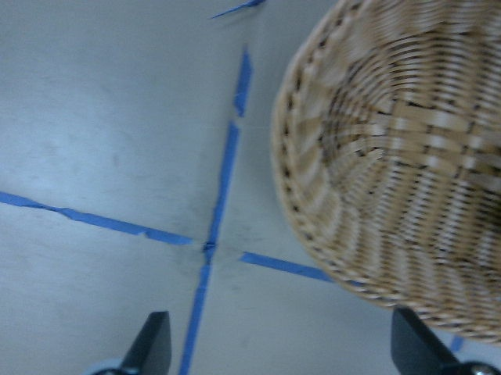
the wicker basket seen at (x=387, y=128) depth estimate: 28.4 cm.
